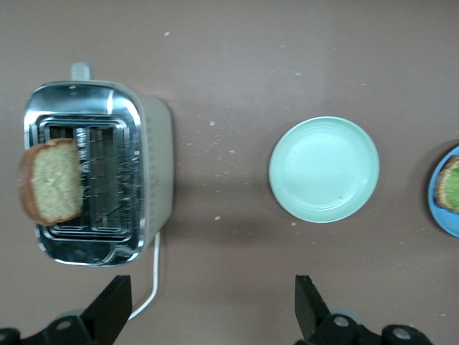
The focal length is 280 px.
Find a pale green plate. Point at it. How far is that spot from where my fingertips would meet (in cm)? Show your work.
Where the fingertips would meet: at (214, 280), depth ≈ 16.4 cm
Pale green plate: at (324, 164), depth ≈ 52.9 cm
Ahead = object depth − fingertip depth = 52.9 − 16.4 = 36.5 cm
Right of the fingertips ≈ 18.7 cm
Down from the fingertips ≈ -8.2 cm
Distance = √(ahead² + right² + down²) = √(36.5² + 18.7² + (-8.2)²) = 41.8 cm
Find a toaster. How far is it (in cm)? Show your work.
Position in the image: (120, 127)
Edges: (96, 80), (102, 265)
Span in pixels = √((102 − 96)² + (265 − 80)²) = 185 px
Real span ≈ 24.6 cm
Depth = focal length × real span / span in pixels = 280 × 24.6 / 185 = 37.2 cm
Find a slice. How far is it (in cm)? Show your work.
Position in the image: (50, 183)
Edges: (46, 142), (54, 224)
Span in pixels = √((54 − 46)² + (224 − 142)²) = 82 px
Real span ≈ 10.3 cm
Depth = focal length × real span / span in pixels = 280 × 10.3 / 82 = 35.2 cm
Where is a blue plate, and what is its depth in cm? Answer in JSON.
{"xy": [447, 218], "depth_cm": 53.8}
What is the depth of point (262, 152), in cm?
53.4
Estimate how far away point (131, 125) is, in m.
0.351
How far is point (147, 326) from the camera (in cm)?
60.5
